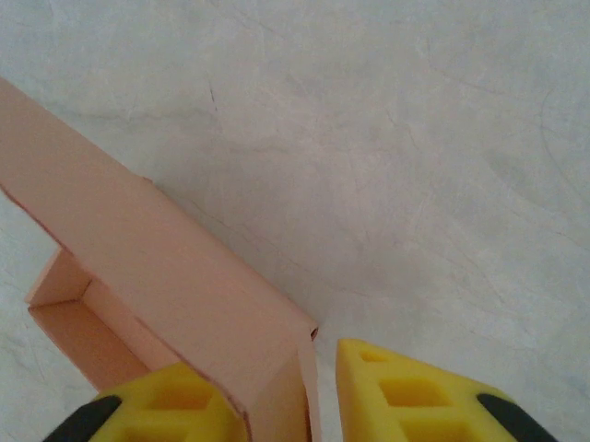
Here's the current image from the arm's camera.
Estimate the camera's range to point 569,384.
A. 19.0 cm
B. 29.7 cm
A
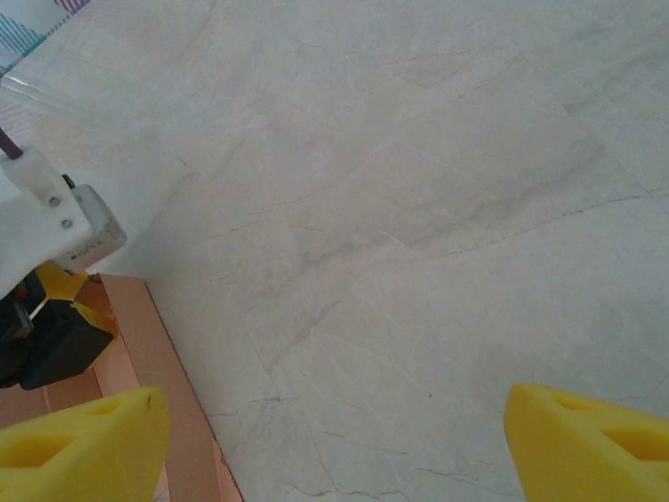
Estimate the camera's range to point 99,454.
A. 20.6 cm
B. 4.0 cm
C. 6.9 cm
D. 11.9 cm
C
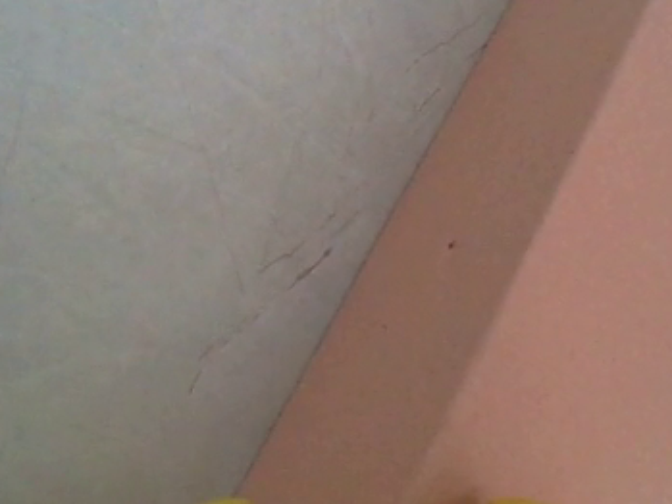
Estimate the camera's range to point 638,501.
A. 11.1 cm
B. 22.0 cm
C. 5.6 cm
A
